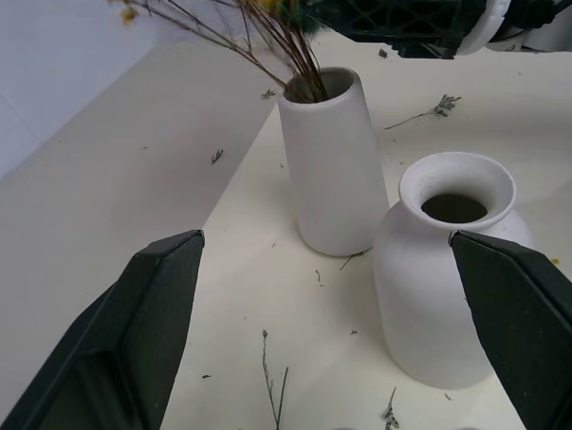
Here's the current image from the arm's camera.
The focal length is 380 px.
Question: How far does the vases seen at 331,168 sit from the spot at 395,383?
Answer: around 14.5 cm

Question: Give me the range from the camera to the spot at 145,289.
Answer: around 6.7 cm

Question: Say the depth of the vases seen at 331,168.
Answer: around 25.1 cm

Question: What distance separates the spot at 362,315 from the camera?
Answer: around 27.1 cm

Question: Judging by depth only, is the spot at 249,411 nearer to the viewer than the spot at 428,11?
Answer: nope

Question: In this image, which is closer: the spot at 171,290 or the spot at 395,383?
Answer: the spot at 171,290

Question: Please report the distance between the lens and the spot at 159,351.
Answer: around 7.0 cm

